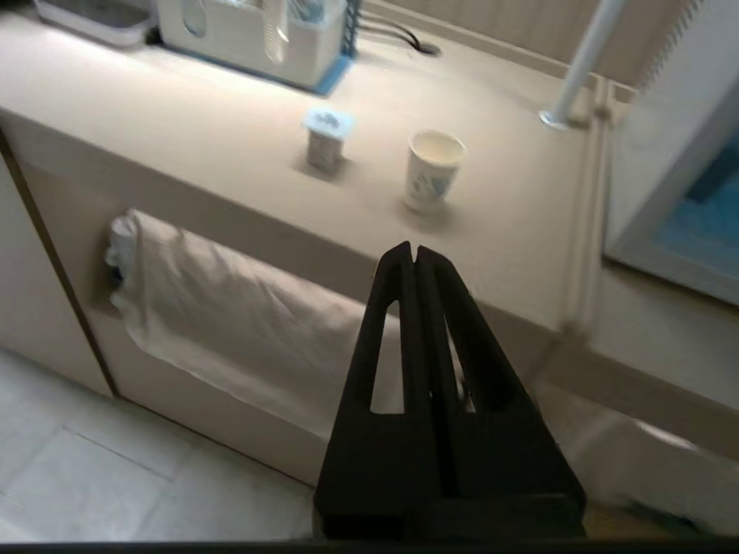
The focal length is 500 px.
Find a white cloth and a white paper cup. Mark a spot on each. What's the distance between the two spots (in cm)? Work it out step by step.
White cloth: at (228, 318), depth ≈ 99.9 cm
White paper cup: at (436, 155), depth ≈ 63.3 cm
Offset in the image plane ≈ 43.5 cm
Depth offset = 99.9 - 63.3 = 36.6 cm
Total distance = √(offset in the image plane² + depth offset²) = √(43.5² + 36.6²) = 56.8 cm
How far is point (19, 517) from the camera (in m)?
1.142
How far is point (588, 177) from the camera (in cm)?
74.7
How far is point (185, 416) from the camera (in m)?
1.235
